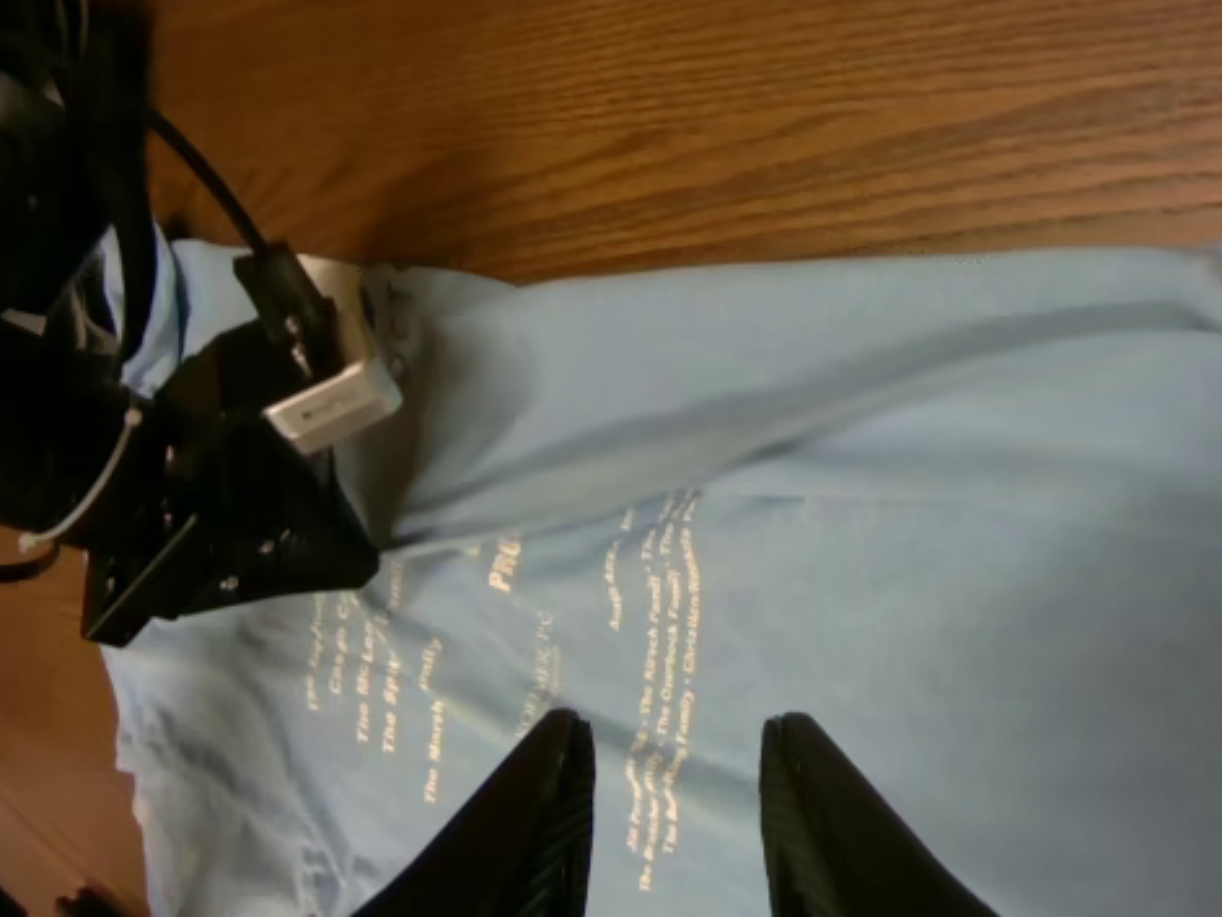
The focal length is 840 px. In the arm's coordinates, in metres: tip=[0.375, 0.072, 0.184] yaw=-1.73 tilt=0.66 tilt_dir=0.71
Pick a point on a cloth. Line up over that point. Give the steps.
Cloth: pixel (1047, 511)
Where the gripper would land: (991, 549)
Error right in the image ≈ 0.015 m
Error up in the image ≈ 0.013 m
Image right, in the arm's axes = (cos(yaw), sin(yaw)) = (cos(-1.73), sin(-1.73)) = (-0.159, -0.987)
Image up, in the arm's axes = (-sin(yaw), cos(yaw)) = (0.987, -0.159)
Move = error right × image right + error up × image up = 0.015 × (-0.159, -0.987) + 0.013 × (0.987, -0.159) = (0.010, -0.017) m
Goal = tip + move = (0.375, 0.072) + (0.010, -0.017) = (0.385, 0.055) m
Length of the move = √(0.010² + (-0.017)²) = 0.01972 m
Already lined up (within 0.02 m)? 0.01972 < 0.02, so yes
